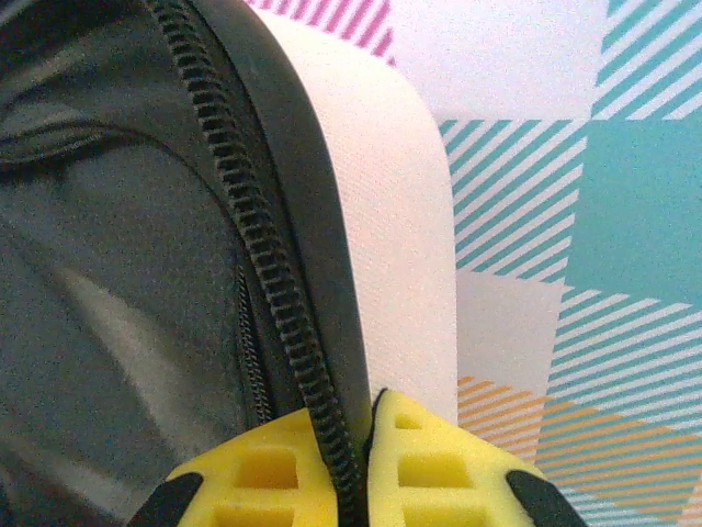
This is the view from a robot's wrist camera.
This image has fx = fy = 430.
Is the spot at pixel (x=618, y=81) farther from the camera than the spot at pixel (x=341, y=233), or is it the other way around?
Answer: From the camera's viewpoint, the farther of the spot at pixel (x=618, y=81) and the spot at pixel (x=341, y=233) is the spot at pixel (x=618, y=81).
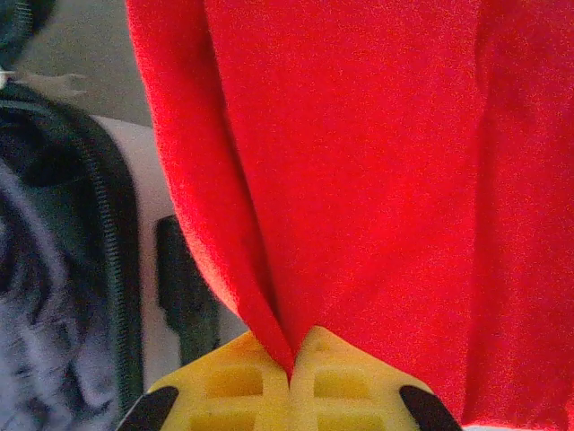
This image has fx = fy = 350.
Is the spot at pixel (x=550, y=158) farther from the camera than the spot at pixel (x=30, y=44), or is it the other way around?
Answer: From the camera's viewpoint, the farther of the spot at pixel (x=550, y=158) and the spot at pixel (x=30, y=44) is the spot at pixel (x=30, y=44).
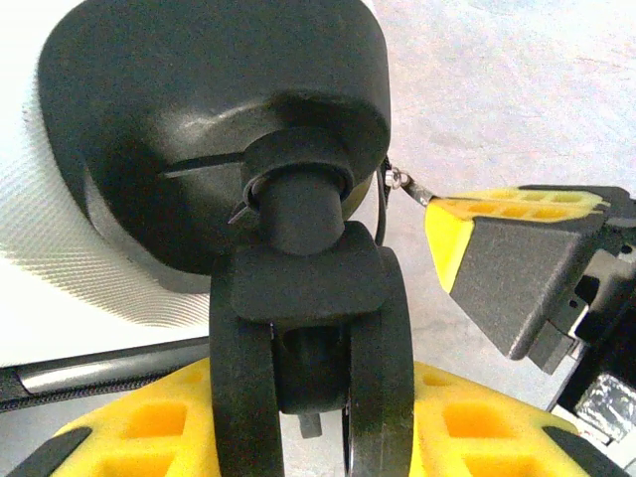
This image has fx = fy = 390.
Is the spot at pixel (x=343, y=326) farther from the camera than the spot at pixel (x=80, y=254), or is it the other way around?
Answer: From the camera's viewpoint, the farther of the spot at pixel (x=343, y=326) and the spot at pixel (x=80, y=254) is the spot at pixel (x=80, y=254).
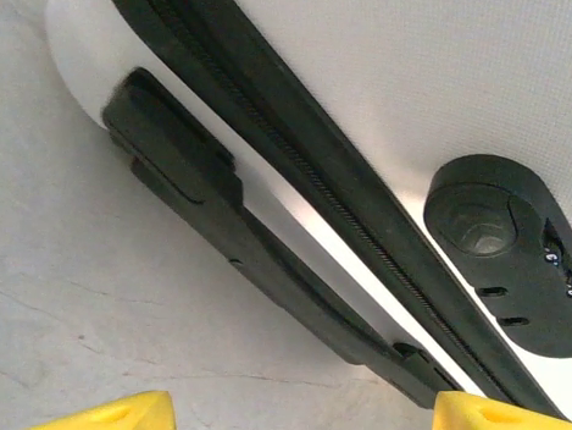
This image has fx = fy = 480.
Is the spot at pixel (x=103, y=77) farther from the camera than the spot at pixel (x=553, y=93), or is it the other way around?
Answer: From the camera's viewpoint, the farther of the spot at pixel (x=103, y=77) and the spot at pixel (x=553, y=93) is the spot at pixel (x=103, y=77).
